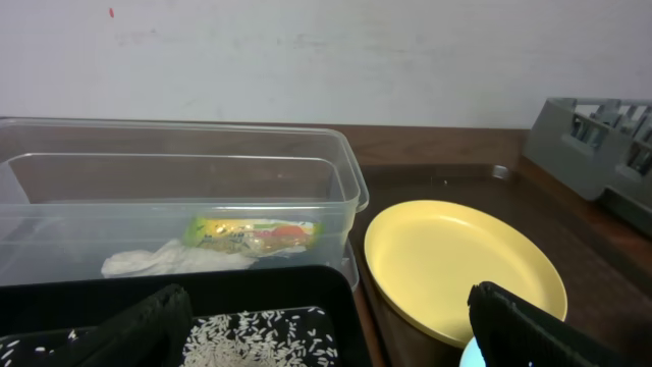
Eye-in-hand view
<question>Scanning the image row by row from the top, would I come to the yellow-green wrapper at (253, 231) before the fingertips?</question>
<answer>Yes.</answer>
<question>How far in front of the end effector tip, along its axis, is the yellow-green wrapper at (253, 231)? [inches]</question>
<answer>Roughly 6.9 in ahead of the tips.</answer>
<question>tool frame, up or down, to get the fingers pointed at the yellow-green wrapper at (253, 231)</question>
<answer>The gripper should go down.</answer>
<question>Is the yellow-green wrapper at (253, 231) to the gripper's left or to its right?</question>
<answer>Left, no doubt.</answer>
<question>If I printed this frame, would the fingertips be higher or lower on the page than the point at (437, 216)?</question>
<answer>The fingertips are lower in the frame.</answer>
